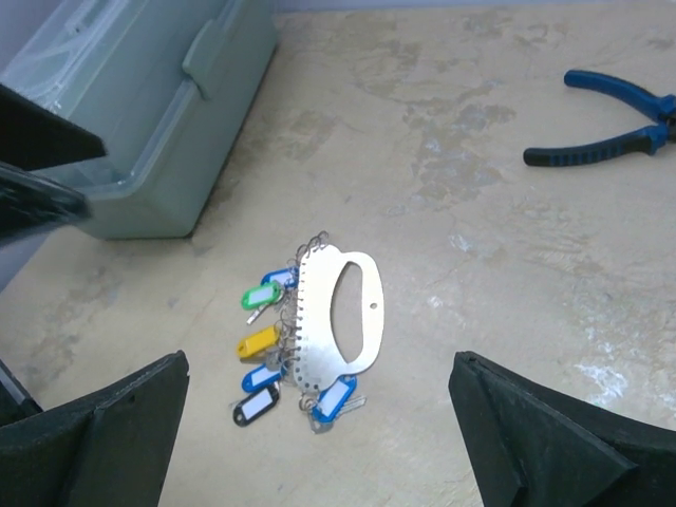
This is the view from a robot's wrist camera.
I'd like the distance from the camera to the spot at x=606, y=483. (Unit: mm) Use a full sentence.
The camera sees the spot at x=606, y=483 at a depth of 69mm.
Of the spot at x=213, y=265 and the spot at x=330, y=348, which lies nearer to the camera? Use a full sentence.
The nearer to the camera, of the spot at x=213, y=265 and the spot at x=330, y=348, is the spot at x=330, y=348.
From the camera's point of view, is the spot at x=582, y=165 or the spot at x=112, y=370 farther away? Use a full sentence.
Looking at the spot at x=112, y=370 and the spot at x=582, y=165, the one further back is the spot at x=112, y=370.
